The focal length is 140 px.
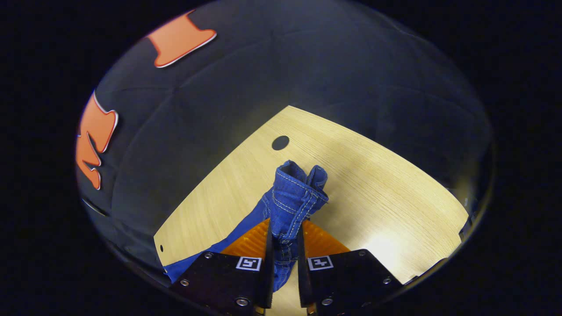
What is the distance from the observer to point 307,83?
1.307 ft

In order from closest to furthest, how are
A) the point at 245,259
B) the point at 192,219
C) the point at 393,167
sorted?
the point at 245,259, the point at 393,167, the point at 192,219

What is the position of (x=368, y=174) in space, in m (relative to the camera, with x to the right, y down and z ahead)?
(0.159, 0.026, 0.223)

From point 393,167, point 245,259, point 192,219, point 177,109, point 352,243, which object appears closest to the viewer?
point 245,259

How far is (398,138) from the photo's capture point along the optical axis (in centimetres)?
50.1

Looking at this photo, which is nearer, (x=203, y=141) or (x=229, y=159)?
(x=203, y=141)

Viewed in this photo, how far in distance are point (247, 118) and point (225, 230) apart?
35.6 cm

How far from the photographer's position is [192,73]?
0.211 metres

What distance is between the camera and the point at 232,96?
1.038 feet

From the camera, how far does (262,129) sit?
0.441 meters

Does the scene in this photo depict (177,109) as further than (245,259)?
Yes

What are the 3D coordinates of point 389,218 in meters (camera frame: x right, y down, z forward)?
(0.177, 0.107, 0.161)

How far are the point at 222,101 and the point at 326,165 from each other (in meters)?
0.309

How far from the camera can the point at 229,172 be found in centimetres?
39.0

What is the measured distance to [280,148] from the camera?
356 mm

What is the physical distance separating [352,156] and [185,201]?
1.841 feet

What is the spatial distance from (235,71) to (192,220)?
0.513m

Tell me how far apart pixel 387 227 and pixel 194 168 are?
1.695ft

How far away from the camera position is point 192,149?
13.56 inches

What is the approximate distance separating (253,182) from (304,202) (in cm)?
22.9

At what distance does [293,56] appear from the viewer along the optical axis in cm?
30.4

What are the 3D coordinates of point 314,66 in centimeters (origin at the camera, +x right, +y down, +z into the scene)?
(10.4, -34.3, 34.0)

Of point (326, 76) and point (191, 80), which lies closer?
point (191, 80)
